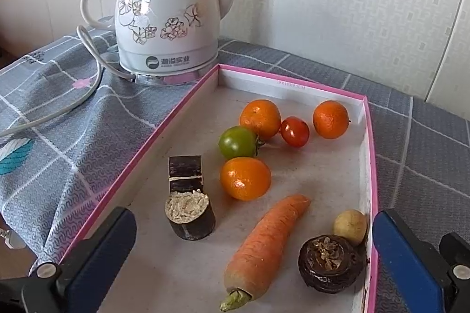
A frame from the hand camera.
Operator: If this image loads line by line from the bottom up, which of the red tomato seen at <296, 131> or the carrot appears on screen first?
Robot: the carrot
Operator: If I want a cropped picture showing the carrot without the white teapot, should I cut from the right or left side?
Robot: left
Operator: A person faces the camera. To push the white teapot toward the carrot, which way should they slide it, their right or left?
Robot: left
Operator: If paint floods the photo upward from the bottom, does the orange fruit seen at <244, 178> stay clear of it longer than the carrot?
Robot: yes
